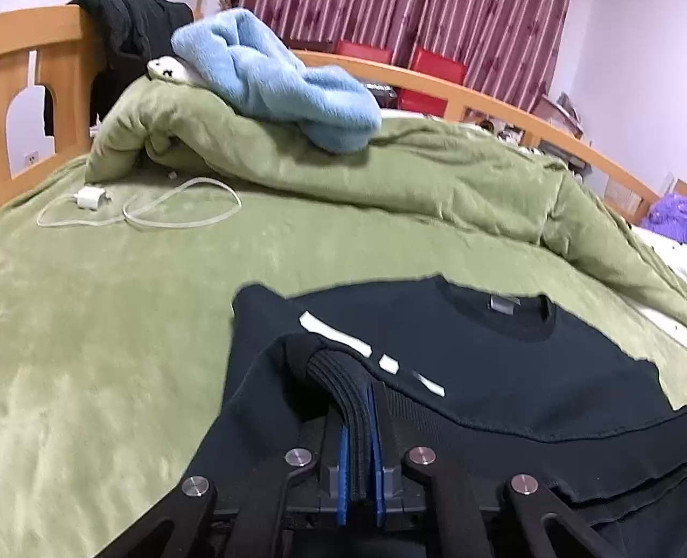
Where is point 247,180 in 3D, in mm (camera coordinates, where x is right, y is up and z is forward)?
(-159, 165, 517)

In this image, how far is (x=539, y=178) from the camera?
0.587 meters

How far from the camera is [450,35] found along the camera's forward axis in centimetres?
171.4

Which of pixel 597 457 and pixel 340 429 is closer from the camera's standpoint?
pixel 340 429

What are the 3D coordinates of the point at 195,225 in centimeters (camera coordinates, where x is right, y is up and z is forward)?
(-19.5, 7.3, 40.6)

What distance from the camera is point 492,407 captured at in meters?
0.225

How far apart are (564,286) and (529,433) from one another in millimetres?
392

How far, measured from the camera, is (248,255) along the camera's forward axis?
0.376 metres

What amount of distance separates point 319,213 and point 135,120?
1.139 ft

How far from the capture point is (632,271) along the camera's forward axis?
487mm

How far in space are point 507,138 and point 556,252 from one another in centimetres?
127.3

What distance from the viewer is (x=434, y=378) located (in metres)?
0.250

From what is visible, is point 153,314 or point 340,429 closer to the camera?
point 340,429

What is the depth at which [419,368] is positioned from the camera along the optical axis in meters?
0.255

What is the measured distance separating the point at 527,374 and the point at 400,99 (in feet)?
6.518

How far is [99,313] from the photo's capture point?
256 mm

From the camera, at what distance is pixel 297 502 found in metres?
0.062

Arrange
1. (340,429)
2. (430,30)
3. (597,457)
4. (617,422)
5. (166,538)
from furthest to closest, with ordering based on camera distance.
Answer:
(430,30) → (617,422) → (597,457) → (340,429) → (166,538)

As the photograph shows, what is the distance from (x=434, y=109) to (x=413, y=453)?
217.5 centimetres

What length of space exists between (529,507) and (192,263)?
365mm

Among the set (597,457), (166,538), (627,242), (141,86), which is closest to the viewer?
(166,538)

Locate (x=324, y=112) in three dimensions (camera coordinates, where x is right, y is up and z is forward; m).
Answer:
(-0.030, 0.252, 0.455)

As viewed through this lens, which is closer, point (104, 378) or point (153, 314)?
point (104, 378)
